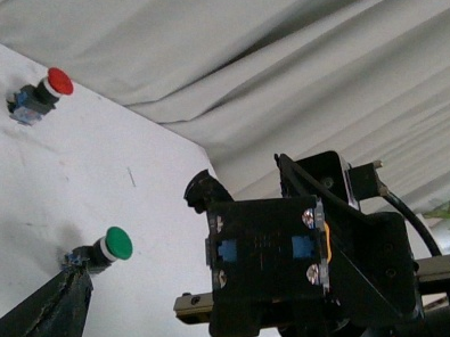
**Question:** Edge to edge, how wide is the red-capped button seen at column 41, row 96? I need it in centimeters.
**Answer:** 3.8 centimeters

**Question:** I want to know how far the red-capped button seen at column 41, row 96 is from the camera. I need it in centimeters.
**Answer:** 53.5 centimeters

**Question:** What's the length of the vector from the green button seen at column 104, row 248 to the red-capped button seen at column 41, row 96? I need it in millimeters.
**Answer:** 204 millimeters

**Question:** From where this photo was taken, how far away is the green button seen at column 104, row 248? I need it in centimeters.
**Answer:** 47.0 centimeters

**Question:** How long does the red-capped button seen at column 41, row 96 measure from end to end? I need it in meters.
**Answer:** 0.081 meters

